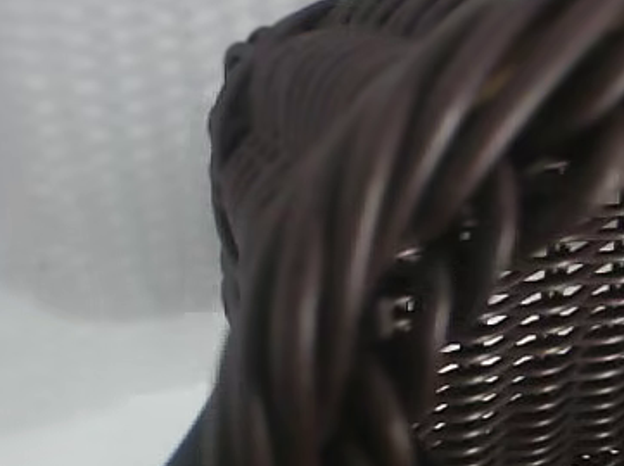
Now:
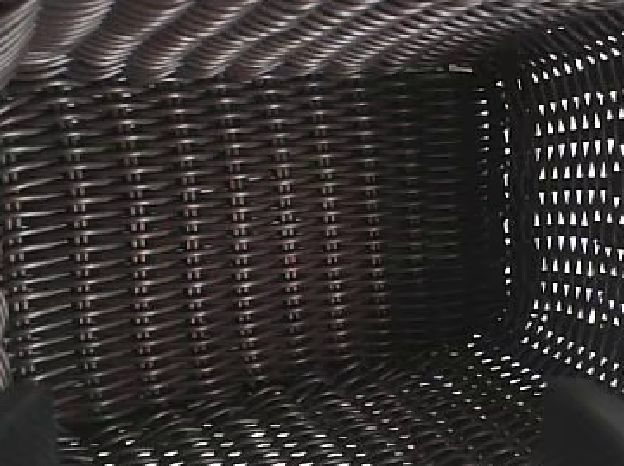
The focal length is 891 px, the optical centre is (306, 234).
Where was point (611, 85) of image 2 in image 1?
out of view
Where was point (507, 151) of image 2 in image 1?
out of view
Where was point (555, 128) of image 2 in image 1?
out of view
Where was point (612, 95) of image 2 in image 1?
out of view
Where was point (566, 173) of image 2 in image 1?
out of view
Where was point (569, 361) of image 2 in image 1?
out of view
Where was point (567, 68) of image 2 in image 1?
out of view
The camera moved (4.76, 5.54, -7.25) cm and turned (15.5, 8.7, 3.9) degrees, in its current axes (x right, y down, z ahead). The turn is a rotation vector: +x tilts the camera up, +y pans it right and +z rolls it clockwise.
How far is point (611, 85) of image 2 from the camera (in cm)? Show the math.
Match in image 1: out of view, so can't triangulate
Estimated depth ≈ 32.7 cm
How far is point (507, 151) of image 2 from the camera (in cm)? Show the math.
Match in image 1: out of view, so can't triangulate
Estimated depth ≈ 36.9 cm
